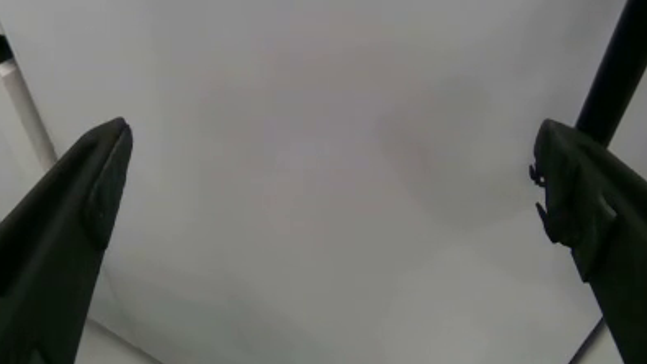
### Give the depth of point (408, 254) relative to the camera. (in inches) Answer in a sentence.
The depth is 10.7 in.

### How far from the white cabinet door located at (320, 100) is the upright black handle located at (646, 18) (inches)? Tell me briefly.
Somewhere around 4.9 in.

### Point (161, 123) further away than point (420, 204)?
Yes.

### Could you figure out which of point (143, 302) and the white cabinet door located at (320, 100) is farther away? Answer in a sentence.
Point (143, 302) sits farther back.

